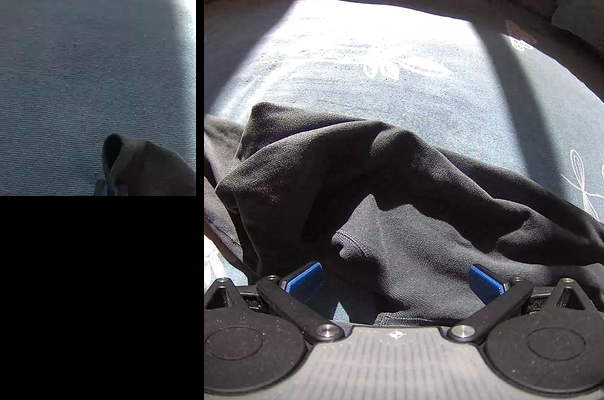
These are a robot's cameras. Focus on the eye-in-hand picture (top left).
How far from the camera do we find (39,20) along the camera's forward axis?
0.202 metres

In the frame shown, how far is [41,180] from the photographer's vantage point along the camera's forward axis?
0.155 meters

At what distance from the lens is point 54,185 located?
0.156 metres

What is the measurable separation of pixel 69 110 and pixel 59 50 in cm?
4.8

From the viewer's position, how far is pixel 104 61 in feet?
0.651

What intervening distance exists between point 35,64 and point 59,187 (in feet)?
0.285

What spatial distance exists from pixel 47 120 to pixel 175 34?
136 mm

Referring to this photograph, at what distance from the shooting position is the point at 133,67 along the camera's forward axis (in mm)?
202

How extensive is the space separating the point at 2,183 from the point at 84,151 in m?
0.056

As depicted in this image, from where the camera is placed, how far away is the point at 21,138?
16.3 cm

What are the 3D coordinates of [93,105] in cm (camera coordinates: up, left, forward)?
(-0.5, 0.3, 18.2)

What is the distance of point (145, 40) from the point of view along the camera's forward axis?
215 millimetres

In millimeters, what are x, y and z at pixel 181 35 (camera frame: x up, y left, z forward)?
(58, -74, 227)

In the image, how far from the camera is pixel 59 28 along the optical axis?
7.97 inches

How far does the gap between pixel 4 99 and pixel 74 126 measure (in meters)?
0.051

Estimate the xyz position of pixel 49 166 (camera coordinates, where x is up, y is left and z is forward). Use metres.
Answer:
(-0.042, 0.030, 0.160)

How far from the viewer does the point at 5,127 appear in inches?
6.45

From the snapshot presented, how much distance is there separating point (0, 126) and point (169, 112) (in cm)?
12.0
